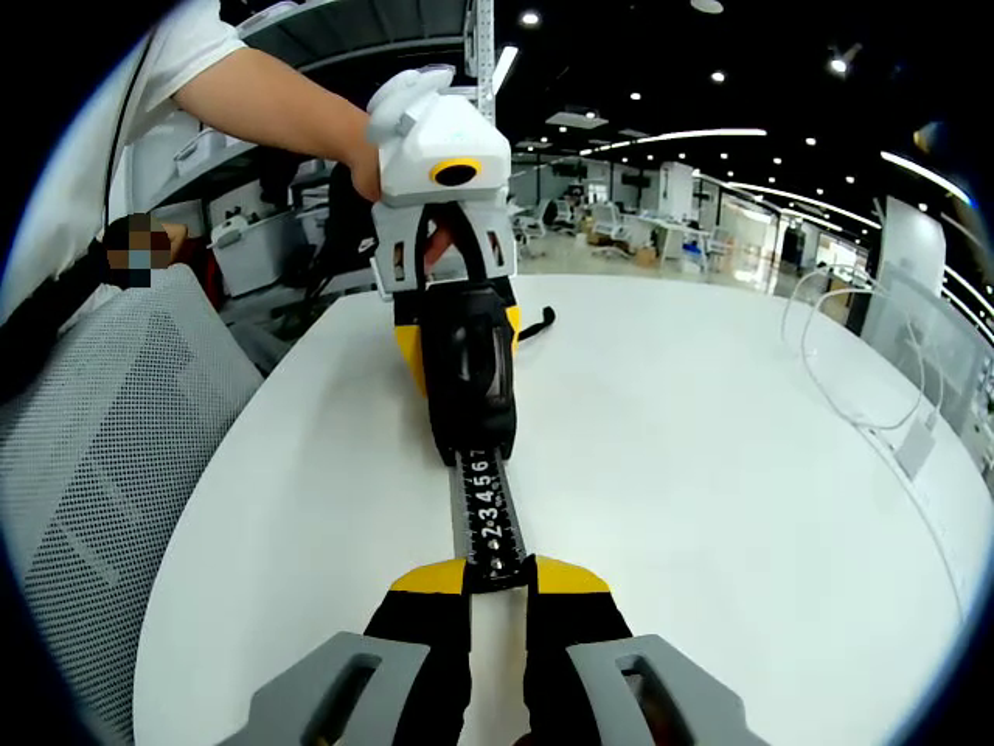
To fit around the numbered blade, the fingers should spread 0.023 m.
